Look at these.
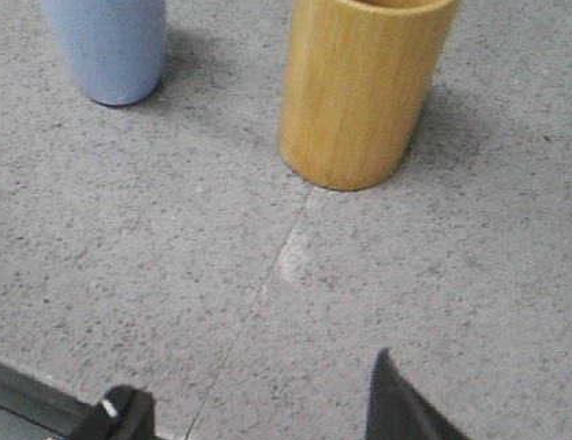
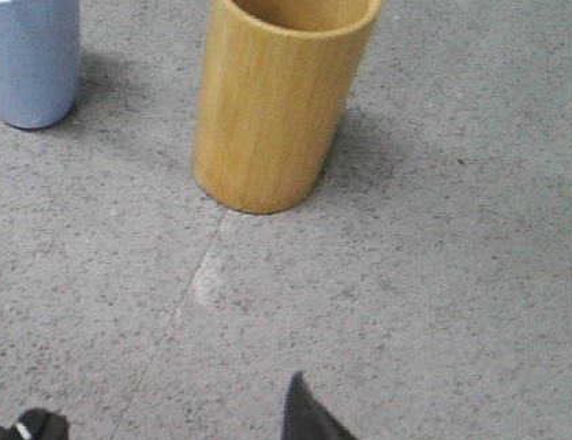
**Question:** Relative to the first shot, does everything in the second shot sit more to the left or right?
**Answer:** Left.

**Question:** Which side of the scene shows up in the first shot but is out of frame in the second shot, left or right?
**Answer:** Left.

